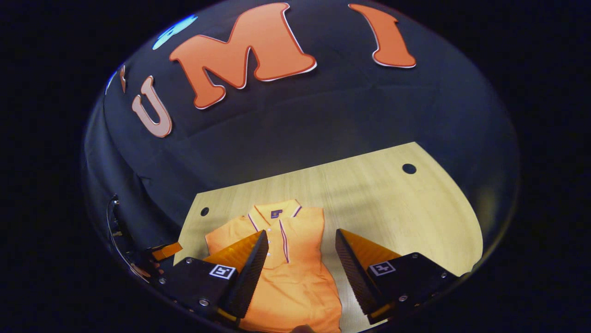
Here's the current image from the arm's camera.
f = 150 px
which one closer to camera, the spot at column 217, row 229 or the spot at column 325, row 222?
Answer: spot at column 325, row 222
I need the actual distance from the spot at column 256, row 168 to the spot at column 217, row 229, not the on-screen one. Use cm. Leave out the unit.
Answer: 30.4
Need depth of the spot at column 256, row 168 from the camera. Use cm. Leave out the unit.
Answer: 56.1
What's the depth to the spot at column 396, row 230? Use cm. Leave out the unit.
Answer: 28.2
